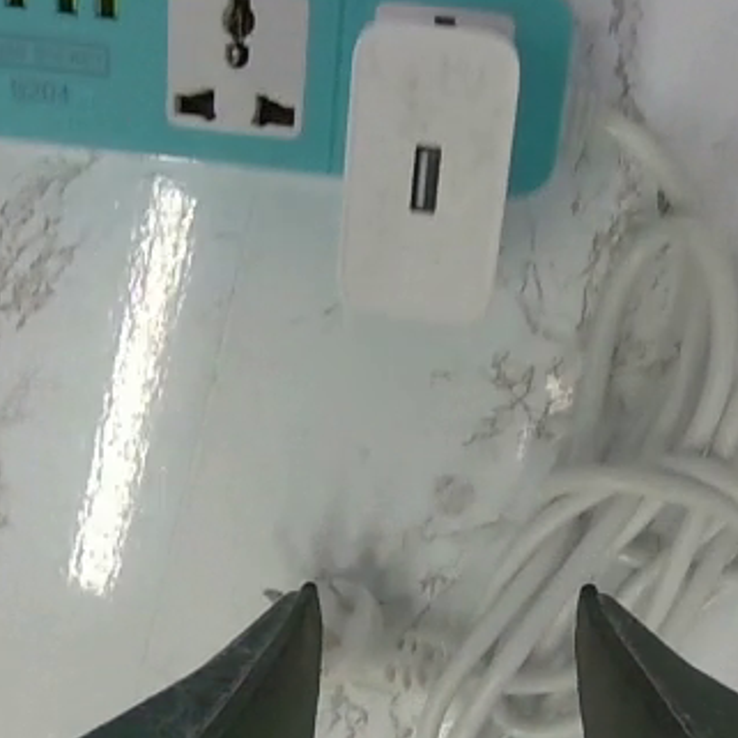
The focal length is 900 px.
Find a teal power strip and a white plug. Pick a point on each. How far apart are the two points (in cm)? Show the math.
Teal power strip: pixel (194, 49), depth ~ 21.7 cm
White plug: pixel (433, 93), depth ~ 16.7 cm
Difference in the image plane ~ 6.8 cm
Depth difference = 21.7 - 16.7 = 5.0 cm
Distance = sqrt(difference in the image plane**2 + depth difference**2) = sqrt(6.8**2 + 5.0**2) = 8.4 cm
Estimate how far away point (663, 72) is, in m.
0.245
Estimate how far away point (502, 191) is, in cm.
17.4
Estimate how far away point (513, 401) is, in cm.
27.3
